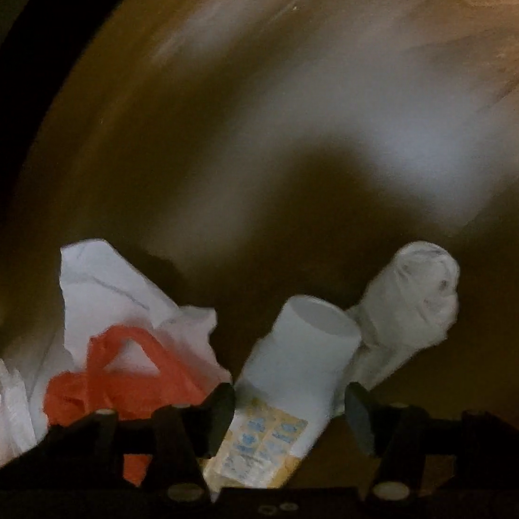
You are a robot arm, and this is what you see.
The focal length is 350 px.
the crumpled white tissue wad grasp width	1.7 in
far object the crumpled white tissue wad vs the orange bag	the orange bag
